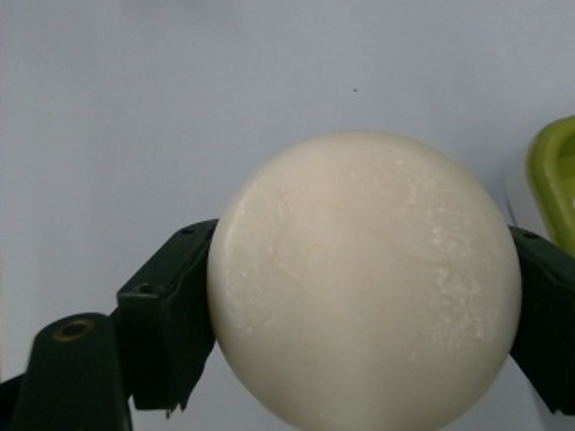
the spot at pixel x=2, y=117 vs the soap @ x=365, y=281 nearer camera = the soap @ x=365, y=281
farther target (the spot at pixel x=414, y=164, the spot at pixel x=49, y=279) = the spot at pixel x=49, y=279
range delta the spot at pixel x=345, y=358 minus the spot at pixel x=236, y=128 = -12.8 cm
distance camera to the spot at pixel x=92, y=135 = 19.2 cm
